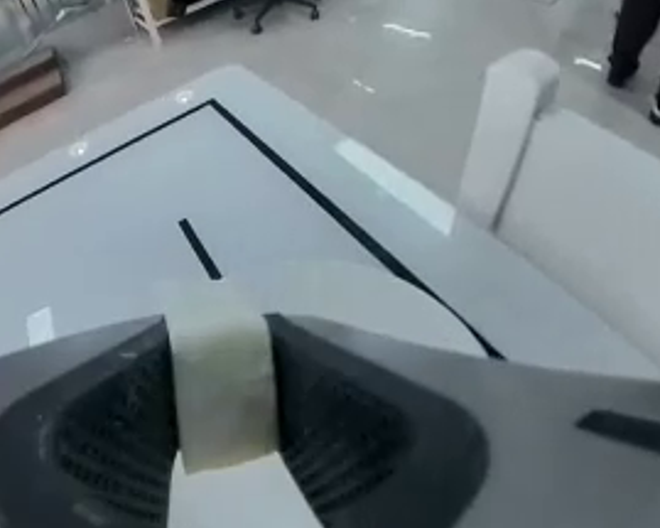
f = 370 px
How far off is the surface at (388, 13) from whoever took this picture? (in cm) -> 209.3 cm.
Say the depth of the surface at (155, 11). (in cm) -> 202.9 cm.
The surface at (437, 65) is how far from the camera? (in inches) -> 70.4 in.
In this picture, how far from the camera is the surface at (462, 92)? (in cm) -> 167.0 cm.
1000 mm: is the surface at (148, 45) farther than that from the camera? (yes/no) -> Yes.
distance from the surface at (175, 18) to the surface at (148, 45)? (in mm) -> 296 mm.
